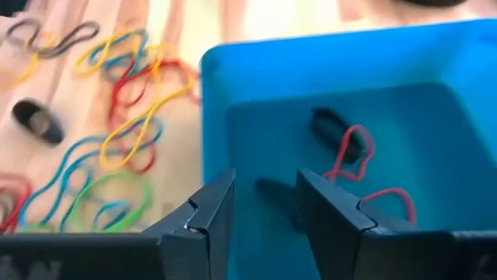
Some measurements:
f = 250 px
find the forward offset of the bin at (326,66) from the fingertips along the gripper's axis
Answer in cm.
14.0
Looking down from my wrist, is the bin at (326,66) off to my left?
no
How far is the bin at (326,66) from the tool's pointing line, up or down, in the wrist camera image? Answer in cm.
3.7 up
